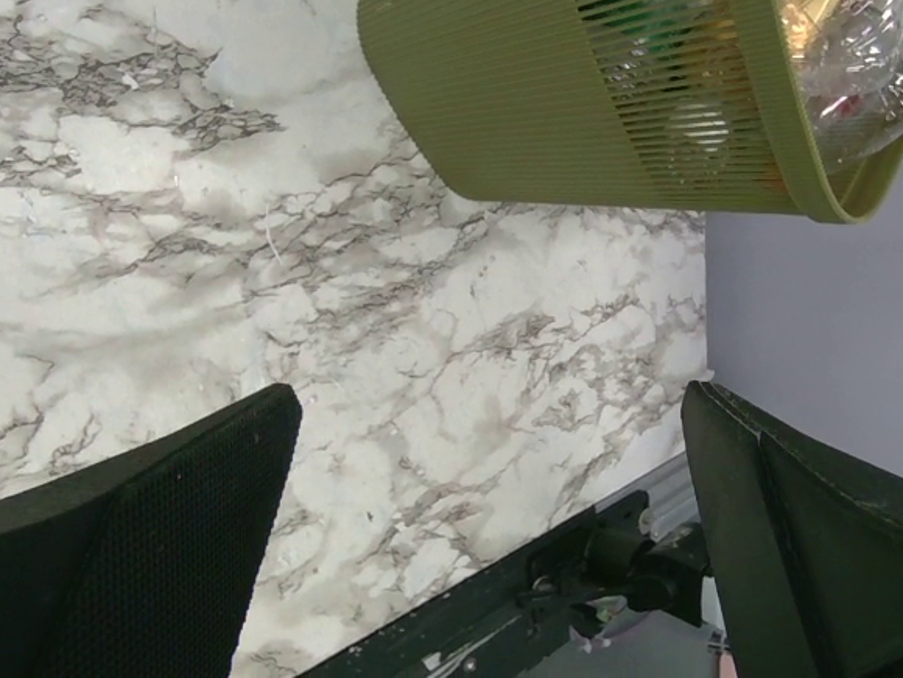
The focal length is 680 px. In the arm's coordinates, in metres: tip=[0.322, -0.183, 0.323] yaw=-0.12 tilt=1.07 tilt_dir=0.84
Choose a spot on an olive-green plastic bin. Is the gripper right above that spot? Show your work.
Olive-green plastic bin: pixel (576, 50)
Where the gripper would land: (87, 317)
Error right in the picture ~ 0.181 m
Error up in the picture ~ 0.140 m
Picture right, in the arm's axes = (cos(yaw), sin(yaw)) = (cos(-0.12), sin(-0.12)) = (0.993, -0.120)
Picture up, in the arm's axes = (-sin(yaw), cos(yaw)) = (0.120, 0.993)
Move = error right * picture right + error up * picture up = 0.181 * (0.993, -0.120) + 0.140 * (0.120, 0.993) = (0.197, 0.117) m
Goal = tip + move = (0.322, -0.183) + (0.197, 0.117) = (0.519, -0.066) m
Distance to move = sqrt(0.197**2 + 0.117**2) = 0.229 m
Lined up (within 0.02 m)? 0.229 >= 0.02, so no
